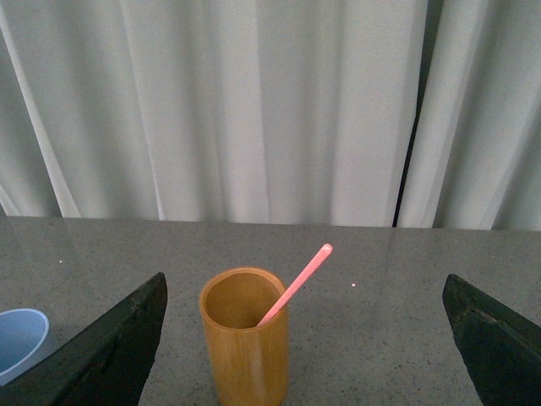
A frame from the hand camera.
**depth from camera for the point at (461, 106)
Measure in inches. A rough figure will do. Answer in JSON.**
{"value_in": 21}

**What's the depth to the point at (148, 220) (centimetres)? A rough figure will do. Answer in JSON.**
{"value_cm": 67}

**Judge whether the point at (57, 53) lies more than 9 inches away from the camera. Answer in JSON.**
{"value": true}

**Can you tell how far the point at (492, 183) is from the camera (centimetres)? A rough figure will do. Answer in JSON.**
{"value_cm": 58}

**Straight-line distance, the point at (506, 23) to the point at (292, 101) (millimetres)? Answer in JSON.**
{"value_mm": 325}

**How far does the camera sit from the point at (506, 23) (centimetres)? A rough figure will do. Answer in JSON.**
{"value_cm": 48}

